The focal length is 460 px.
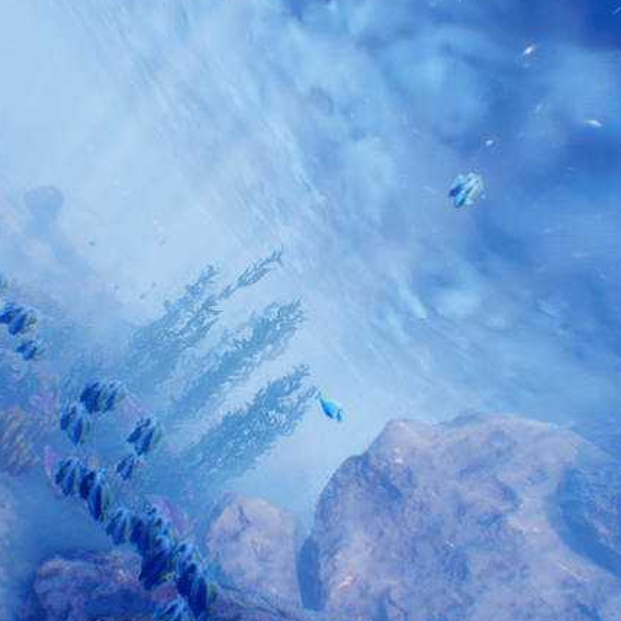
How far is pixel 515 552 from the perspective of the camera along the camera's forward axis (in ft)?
36.5

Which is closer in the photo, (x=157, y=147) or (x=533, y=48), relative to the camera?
(x=533, y=48)

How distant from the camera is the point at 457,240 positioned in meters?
15.3

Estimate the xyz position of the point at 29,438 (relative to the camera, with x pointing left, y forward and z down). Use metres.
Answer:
(6.50, 10.22, 2.96)

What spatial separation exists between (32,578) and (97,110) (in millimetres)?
74076

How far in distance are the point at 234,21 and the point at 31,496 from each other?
16.1m

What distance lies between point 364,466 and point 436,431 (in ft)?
8.16

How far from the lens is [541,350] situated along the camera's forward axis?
16174 millimetres

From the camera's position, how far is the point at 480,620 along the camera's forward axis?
1004 centimetres

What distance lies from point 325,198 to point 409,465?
12.8 metres

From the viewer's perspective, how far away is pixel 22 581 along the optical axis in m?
6.14

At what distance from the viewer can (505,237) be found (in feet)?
43.6

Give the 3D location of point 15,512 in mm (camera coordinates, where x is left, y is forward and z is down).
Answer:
(4787, 7151, 3269)

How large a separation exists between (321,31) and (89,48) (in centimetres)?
3655

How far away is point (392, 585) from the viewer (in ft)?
35.9

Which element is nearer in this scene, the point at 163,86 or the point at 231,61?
the point at 231,61

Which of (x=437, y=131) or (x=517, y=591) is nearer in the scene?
(x=517, y=591)

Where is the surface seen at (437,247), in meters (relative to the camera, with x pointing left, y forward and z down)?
(-4.35, 16.62, -2.22)

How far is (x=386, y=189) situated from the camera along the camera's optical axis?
53.9 feet

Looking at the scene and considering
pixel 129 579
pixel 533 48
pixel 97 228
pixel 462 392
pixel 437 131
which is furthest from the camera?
pixel 97 228

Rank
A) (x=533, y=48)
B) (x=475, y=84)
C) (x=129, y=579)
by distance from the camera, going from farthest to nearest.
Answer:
1. (x=475, y=84)
2. (x=533, y=48)
3. (x=129, y=579)

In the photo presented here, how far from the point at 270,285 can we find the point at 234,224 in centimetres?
1063

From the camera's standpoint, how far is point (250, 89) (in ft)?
63.2
